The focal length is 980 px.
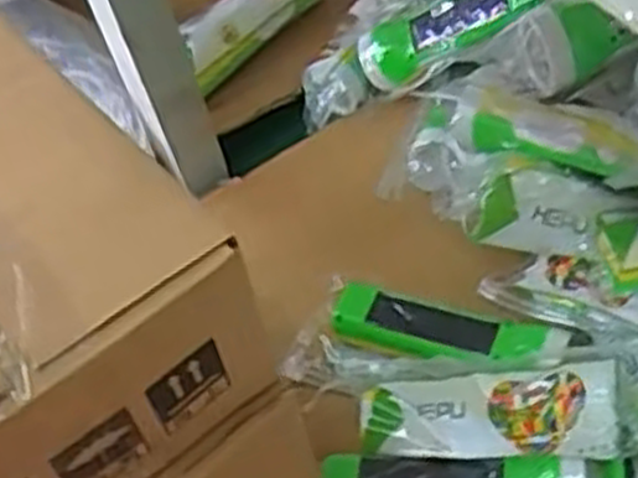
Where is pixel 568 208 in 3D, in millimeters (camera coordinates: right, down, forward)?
(158, -20, 616)

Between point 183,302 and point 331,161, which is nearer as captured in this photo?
point 183,302

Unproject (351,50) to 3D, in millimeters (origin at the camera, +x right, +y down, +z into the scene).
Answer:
(28, -161, 854)

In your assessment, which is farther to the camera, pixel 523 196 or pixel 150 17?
pixel 150 17

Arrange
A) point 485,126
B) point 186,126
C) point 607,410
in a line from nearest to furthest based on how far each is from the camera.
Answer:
point 607,410, point 485,126, point 186,126

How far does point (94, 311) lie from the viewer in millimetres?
367

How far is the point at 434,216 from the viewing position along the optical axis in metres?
0.770

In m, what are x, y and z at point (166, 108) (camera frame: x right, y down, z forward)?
(-0.117, -0.100, 0.785)

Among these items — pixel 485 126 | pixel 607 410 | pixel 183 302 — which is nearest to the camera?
pixel 183 302

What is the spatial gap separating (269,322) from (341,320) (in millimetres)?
111

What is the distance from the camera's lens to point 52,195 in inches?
16.34

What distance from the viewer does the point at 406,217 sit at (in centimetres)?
78.6

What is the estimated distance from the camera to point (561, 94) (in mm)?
616

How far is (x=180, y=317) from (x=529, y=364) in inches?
12.66

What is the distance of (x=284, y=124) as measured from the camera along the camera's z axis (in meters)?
0.882

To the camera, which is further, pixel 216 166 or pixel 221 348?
pixel 216 166

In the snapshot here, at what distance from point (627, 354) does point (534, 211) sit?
109 millimetres

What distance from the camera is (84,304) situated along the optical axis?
0.370m

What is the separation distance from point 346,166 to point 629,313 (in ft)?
0.983

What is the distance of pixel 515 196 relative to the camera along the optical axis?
2.023 feet

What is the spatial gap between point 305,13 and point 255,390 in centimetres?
54.4

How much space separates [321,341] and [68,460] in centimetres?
33.9

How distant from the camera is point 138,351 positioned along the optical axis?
14.87 inches
